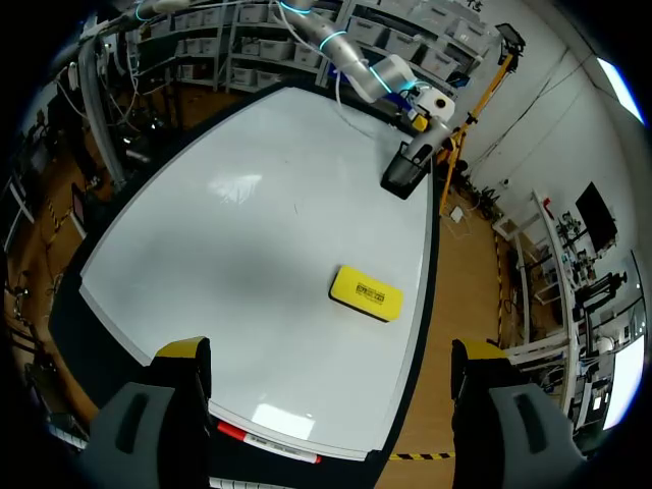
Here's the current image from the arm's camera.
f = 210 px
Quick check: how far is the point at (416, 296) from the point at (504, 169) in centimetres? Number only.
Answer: 274.6
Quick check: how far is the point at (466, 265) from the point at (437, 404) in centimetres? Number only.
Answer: 115.0
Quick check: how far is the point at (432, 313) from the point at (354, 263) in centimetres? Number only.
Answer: 119.9
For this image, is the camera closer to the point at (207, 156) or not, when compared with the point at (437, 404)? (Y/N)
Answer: Y.
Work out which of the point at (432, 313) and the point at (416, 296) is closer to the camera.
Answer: point at (416, 296)
